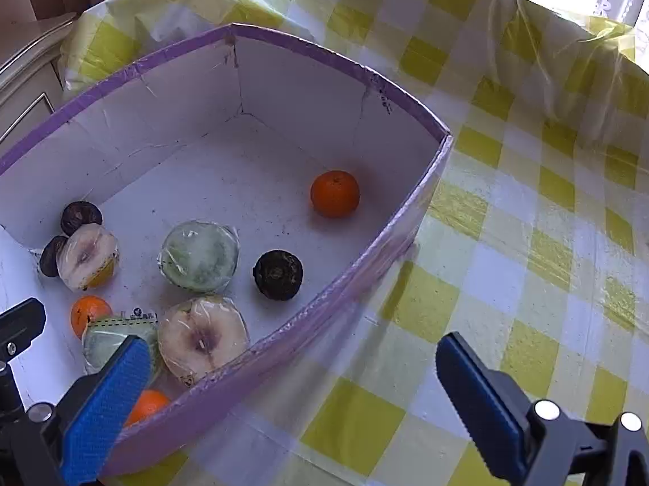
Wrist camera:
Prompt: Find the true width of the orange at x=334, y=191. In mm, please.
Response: approximately 42 millimeters

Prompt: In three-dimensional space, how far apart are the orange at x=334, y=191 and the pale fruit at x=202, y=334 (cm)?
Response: approximately 15.5 centimeters

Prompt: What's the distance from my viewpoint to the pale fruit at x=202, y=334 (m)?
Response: approximately 0.226 meters

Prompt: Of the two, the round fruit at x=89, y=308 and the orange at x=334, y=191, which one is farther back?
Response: the orange

